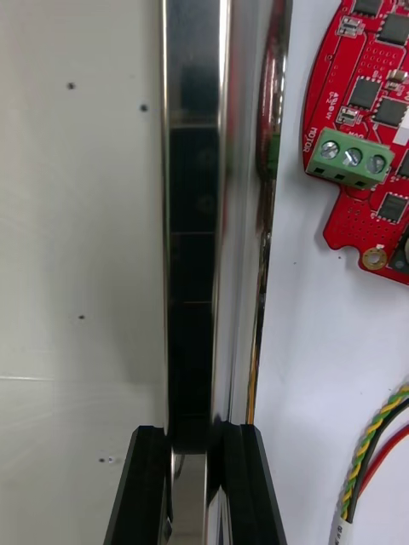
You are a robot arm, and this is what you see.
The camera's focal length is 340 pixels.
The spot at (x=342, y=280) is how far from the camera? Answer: 118 millimeters
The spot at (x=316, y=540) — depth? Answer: 146 millimeters
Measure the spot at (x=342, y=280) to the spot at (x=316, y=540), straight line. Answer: 118 millimeters
